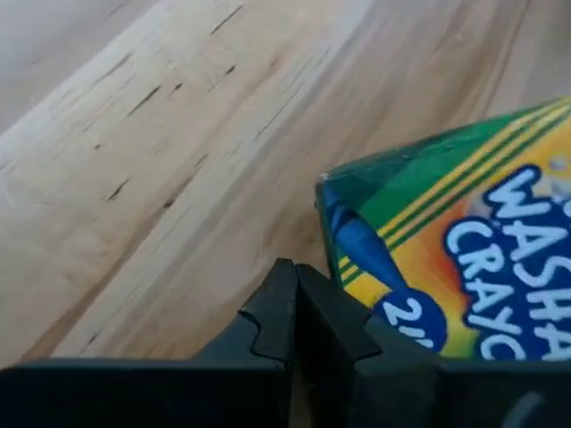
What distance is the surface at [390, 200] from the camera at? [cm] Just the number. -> 8.7
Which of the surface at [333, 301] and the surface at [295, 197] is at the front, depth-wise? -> surface at [333, 301]
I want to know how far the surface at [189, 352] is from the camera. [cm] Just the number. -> 8.6
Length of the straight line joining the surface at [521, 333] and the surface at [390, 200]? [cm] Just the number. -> 3.7
